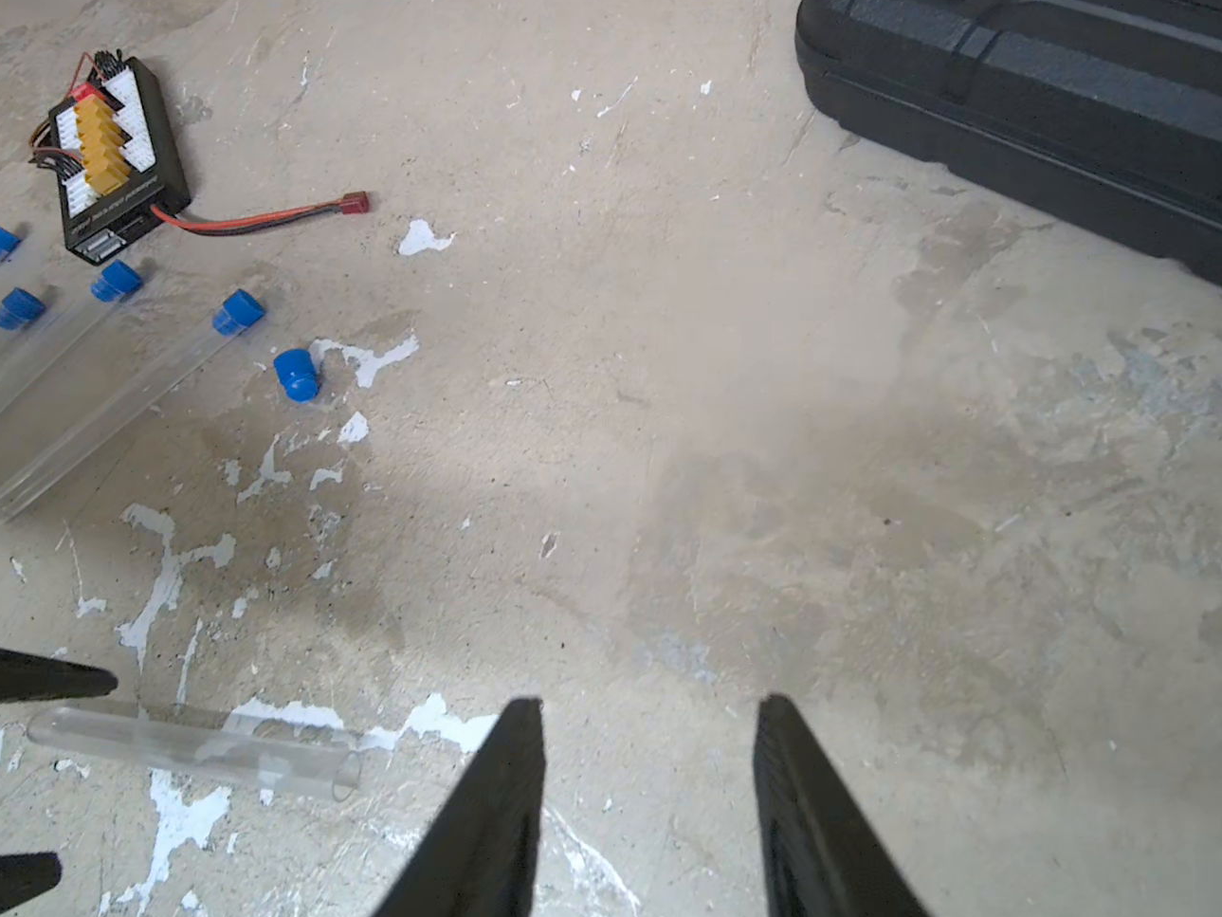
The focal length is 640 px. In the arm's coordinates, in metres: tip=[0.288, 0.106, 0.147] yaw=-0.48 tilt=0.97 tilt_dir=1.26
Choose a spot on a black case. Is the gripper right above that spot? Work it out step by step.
Black case: pixel (1199, 24)
Going straight down, the gripper lands at: (737, 735)
Error right in the picture ~ 0.162 m
Error up in the picture ~ 0.185 m
Picture right, in the arm's axes = (cos(yaw), sin(yaw)) = (cos(-0.48), sin(-0.48)) = (0.887, -0.462)
Picture up, in the arm's axes = (-sin(yaw), cos(yaw)) = (0.462, 0.887)
Move = error right * picture right + error up * picture up = 0.162 * (0.887, -0.462) + 0.185 * (0.462, 0.887) = (0.229, 0.089) m
New position = tip + move = (0.288, 0.106) + (0.229, 0.089) = (0.517, 0.195) m
Length of the move = sqrt(0.229**2 + 0.089**2) = 0.246 m
Lined up (within 0.02 m)? 0.246 >= 0.02, so no
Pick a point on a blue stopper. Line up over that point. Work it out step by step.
Blue stopper: pixel (239, 312)
Going straight down, the gripper lands at: (737, 735)
Error right in the picture ~ -0.238 m
Error up in the picture ~ 0.173 m
Picture right, in the arm's axes = (cos(yaw), sin(yaw)) = (cos(-0.48), sin(-0.48)) = (0.887, -0.462)
Picture up, in the arm's axes = (-sin(yaw), cos(yaw)) = (0.462, 0.887)
Move = error right * picture right + error up * picture up = -0.238 * (0.887, -0.462) + 0.173 * (0.462, 0.887) = (-0.131, 0.263) m
New position = tip + move = (0.288, 0.106) + (-0.131, 0.263) = (0.157, 0.369) m
Length of the move = sqrt((-0.131)**2 + 0.263**2) = 0.294 m
Lined up before moving (within 0.02 m)? 0.294 >= 0.02, so no
